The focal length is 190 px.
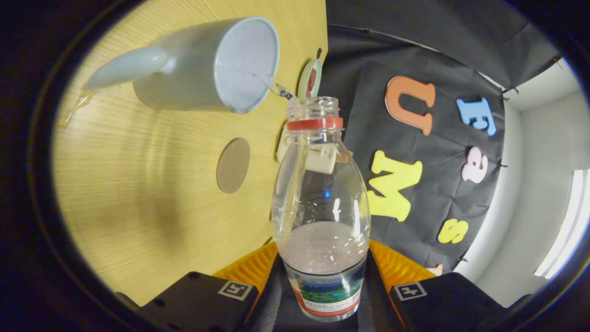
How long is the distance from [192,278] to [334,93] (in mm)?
898

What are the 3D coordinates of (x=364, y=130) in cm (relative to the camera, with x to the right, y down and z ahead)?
(31.6, -19.1, 81.0)

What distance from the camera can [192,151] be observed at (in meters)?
0.234

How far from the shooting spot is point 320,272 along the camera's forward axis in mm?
92

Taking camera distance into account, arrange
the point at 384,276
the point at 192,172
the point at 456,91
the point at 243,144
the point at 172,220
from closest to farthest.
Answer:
the point at 384,276 → the point at 172,220 → the point at 192,172 → the point at 243,144 → the point at 456,91

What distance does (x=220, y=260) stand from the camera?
338mm

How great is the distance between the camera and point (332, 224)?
0.091 metres

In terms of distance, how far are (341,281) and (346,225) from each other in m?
0.045

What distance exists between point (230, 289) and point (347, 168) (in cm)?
9.5

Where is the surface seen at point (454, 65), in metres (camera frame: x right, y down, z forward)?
(0.980, -0.773, 0.689)

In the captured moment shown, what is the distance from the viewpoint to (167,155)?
0.623 feet

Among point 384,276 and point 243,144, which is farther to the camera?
point 243,144

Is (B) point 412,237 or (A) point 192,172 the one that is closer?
(A) point 192,172

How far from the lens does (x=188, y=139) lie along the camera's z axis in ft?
0.719

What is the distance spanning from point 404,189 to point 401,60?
0.833 meters

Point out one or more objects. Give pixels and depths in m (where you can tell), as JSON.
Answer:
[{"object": "round brown coaster", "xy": [234, 165], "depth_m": 0.343}, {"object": "wooden bench", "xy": [143, 203]}, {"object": "bottle", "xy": [322, 208], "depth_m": 0.092}, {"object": "cup", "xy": [213, 65]}]

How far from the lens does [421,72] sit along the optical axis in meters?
0.756

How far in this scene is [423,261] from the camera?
2.753 ft
